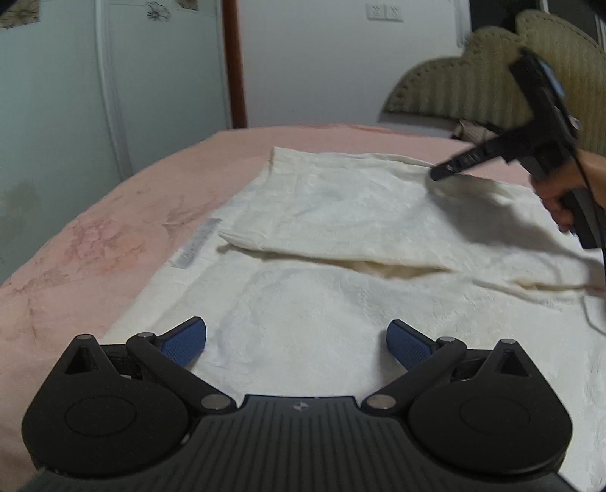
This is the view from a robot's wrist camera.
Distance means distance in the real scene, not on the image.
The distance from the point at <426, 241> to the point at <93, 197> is 34 inches.
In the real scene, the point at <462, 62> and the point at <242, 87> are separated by 46 inches, point to point.
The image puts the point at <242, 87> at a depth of 53 inches.
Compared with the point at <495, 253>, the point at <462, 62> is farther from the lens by 31 inches.
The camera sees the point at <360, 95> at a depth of 50 inches.
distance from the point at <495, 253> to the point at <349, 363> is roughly 6 inches
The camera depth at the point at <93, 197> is 26 inches.
